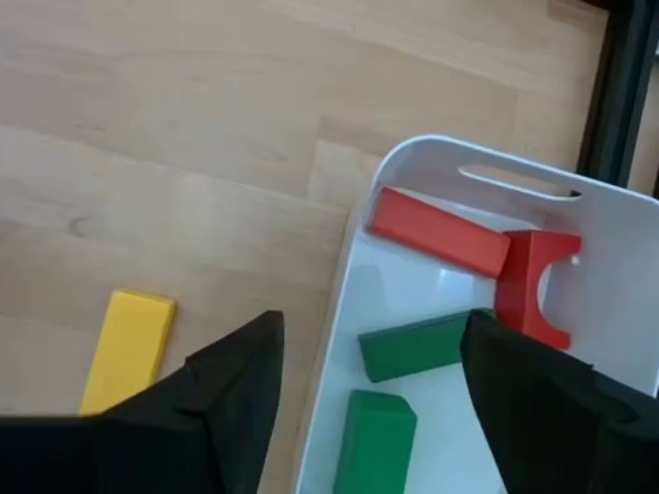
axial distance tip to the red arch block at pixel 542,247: 4.7 in
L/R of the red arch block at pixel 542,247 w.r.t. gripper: Right
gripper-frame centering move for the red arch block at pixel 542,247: Right 3.8 in / down 1.0 in
